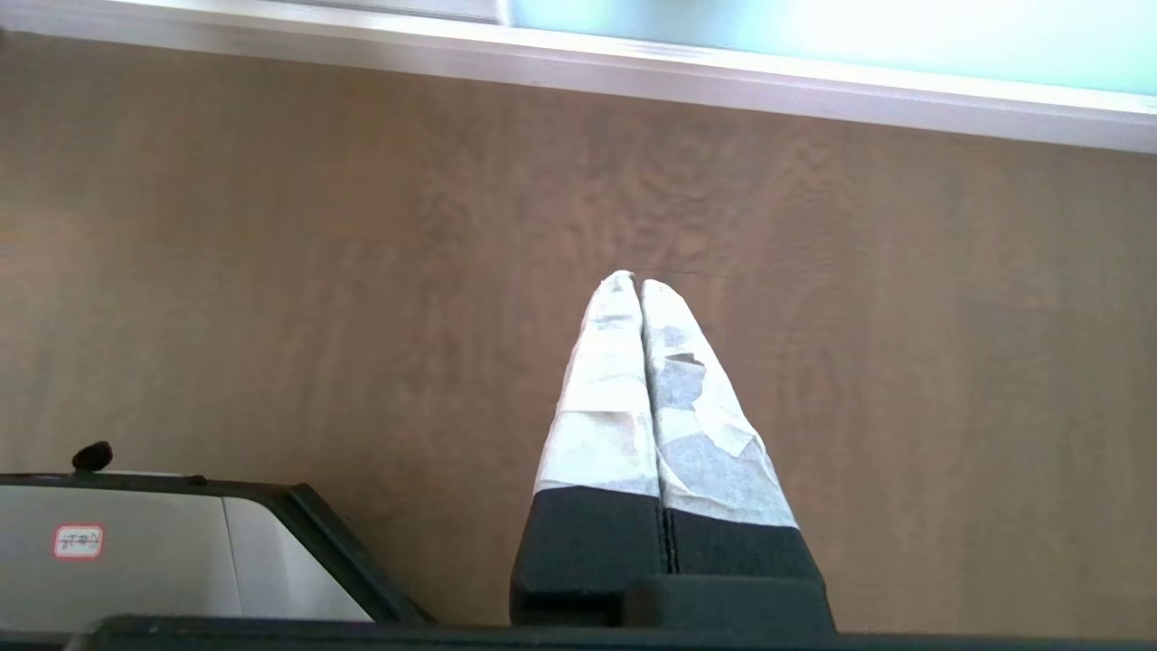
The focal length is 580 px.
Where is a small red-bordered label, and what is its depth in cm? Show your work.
Pixel: (78, 543)
Edges: (54, 541), (103, 541)
Span in pixels = 103 − 54 = 49 px
True span ≈ 3.2 cm
Distance = focal length × true span / span in pixels = 580 × 3.2 / 49 = 37.9 cm
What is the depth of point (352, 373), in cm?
67.4
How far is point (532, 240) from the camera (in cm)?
70.8
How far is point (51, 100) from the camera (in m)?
0.711
